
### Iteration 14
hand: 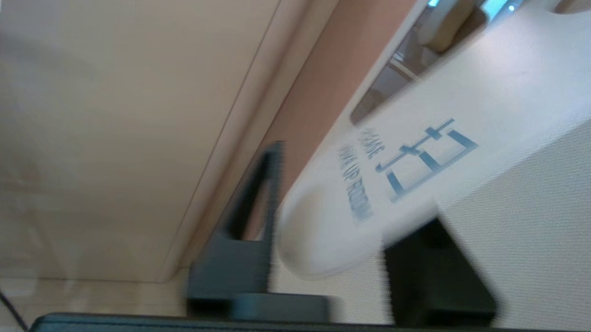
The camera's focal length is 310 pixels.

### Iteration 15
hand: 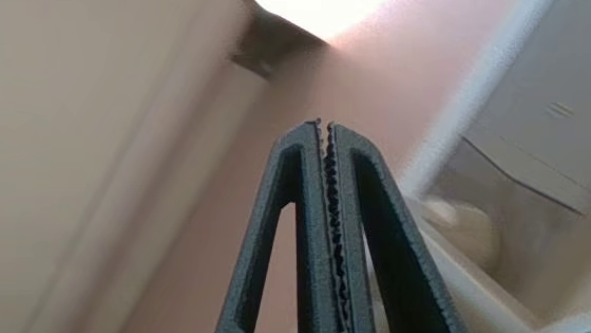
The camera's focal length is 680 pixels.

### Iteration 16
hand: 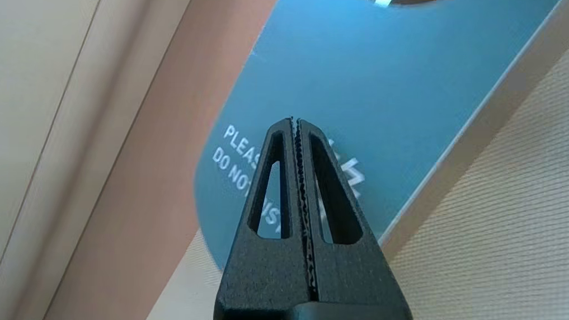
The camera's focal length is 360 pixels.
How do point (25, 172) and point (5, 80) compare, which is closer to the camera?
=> Point (5, 80) is nearer.
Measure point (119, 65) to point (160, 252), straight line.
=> I'd say 23.7 cm.
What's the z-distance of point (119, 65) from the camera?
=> I'd say 43.7 cm.
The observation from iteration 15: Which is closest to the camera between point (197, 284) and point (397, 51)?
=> Point (397, 51) is nearer the lens.
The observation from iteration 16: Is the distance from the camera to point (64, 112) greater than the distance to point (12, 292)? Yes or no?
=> No.
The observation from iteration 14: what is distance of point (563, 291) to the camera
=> 13.1 cm, roughly.
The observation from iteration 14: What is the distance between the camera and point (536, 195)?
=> Somewhere near 14.6 cm.
